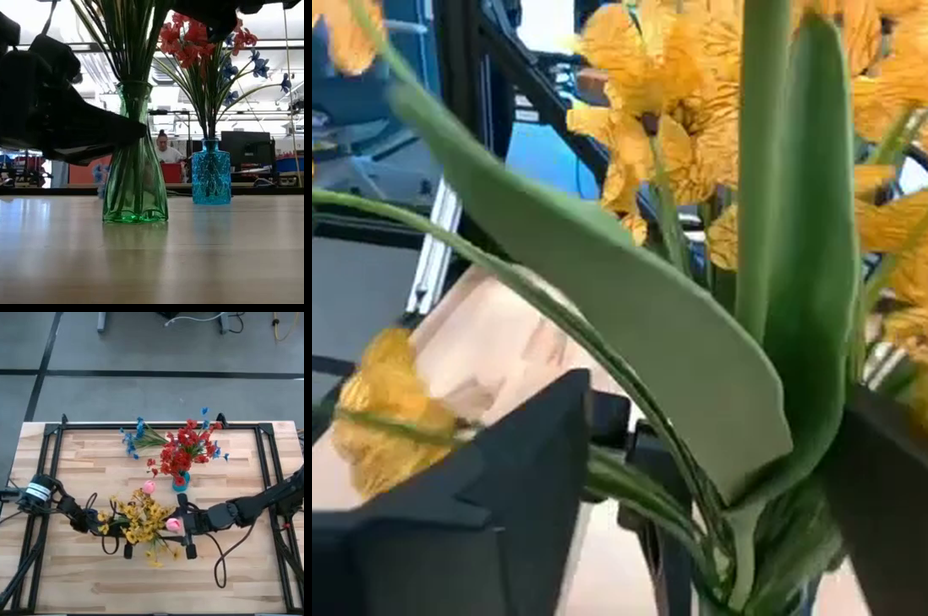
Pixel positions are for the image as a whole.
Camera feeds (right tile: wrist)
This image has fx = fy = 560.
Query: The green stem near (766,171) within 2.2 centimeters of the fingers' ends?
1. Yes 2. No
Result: 2.
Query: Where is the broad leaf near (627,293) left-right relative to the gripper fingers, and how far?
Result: left by 1.4 centimeters
